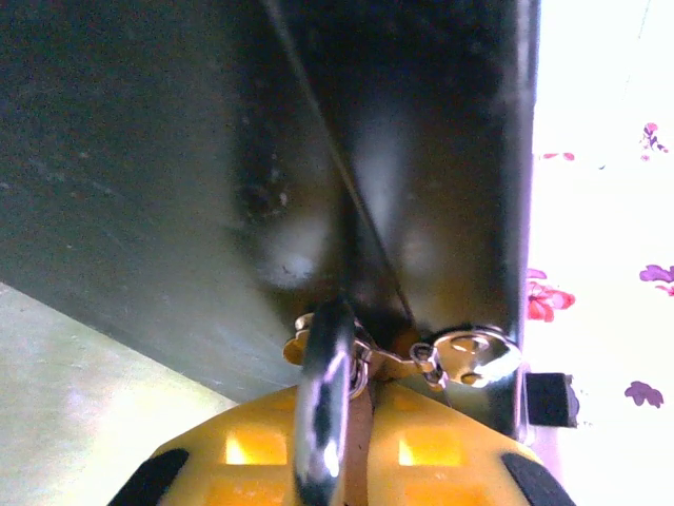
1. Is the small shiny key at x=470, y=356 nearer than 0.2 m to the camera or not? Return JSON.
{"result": true}
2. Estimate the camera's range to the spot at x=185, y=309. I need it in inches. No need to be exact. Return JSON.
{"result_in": 3}
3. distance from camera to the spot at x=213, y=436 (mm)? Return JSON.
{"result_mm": 68}
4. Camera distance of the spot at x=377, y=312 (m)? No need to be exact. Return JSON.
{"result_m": 0.07}
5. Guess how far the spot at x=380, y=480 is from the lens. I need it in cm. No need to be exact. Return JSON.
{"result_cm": 6}
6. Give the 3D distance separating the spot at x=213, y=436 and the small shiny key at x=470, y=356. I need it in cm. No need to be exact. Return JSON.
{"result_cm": 5}
